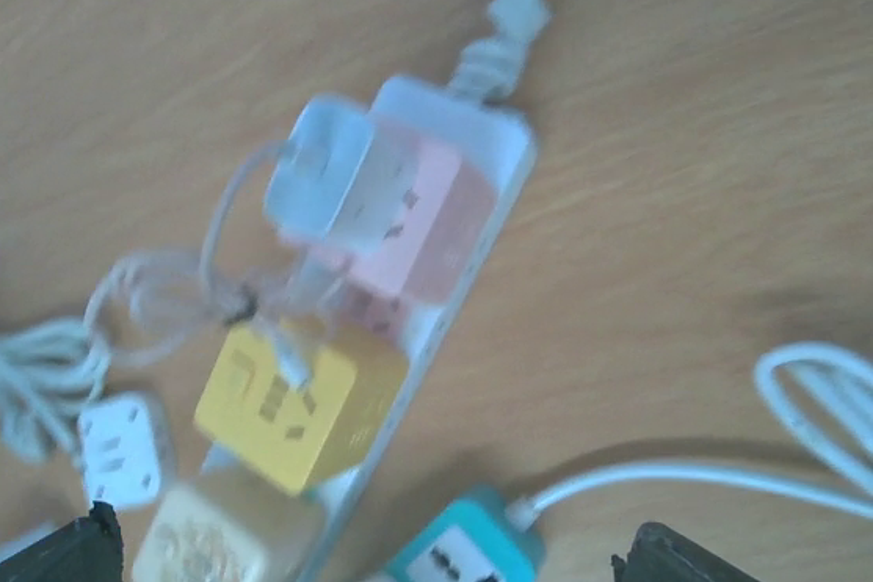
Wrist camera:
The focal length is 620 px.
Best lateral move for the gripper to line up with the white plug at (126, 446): left.
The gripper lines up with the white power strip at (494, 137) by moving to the right.
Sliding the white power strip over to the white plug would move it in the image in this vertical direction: down.
